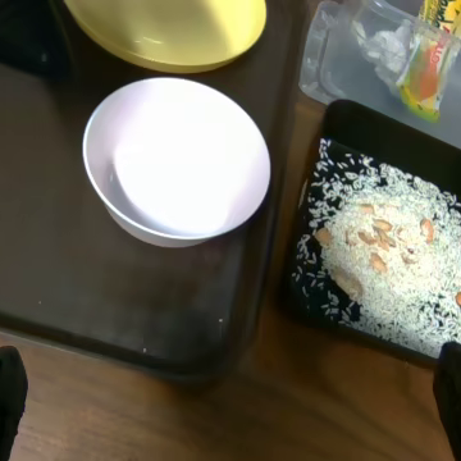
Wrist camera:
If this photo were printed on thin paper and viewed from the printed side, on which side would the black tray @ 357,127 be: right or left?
right
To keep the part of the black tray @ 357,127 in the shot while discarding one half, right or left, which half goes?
left
